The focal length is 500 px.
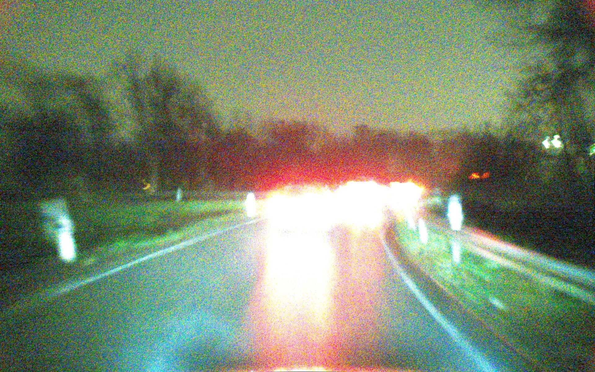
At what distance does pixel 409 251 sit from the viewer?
461 inches

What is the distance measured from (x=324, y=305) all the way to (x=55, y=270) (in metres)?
5.13

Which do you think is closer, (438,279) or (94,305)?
(94,305)

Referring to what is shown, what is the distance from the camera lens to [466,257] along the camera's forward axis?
9.75 meters

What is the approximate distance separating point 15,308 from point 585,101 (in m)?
12.3

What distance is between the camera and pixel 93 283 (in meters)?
7.68

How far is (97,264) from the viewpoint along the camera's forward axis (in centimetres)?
935

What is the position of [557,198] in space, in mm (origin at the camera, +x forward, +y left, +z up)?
(11895, -6053, -361)

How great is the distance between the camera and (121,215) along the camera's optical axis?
2727 centimetres

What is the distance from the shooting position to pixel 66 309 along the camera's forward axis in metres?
6.06

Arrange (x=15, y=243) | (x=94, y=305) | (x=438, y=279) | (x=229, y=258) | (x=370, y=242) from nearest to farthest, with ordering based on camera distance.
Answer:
(x=94, y=305) → (x=438, y=279) → (x=229, y=258) → (x=370, y=242) → (x=15, y=243)

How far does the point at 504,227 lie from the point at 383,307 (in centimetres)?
811

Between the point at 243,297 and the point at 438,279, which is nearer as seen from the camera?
the point at 243,297

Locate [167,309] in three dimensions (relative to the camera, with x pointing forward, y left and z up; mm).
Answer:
(6229, 1676, -1501)

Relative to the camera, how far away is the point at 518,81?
10.9m

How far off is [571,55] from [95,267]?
34.1 feet

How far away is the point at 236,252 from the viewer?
11.1m

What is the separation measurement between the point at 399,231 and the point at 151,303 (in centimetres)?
1137

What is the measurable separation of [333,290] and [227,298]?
1571mm

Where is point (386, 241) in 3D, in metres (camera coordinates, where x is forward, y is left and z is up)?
(14.29, -2.39, -1.59)

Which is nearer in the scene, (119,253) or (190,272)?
(190,272)

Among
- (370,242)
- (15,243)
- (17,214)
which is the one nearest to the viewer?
(370,242)

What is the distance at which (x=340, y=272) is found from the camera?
9.04 metres
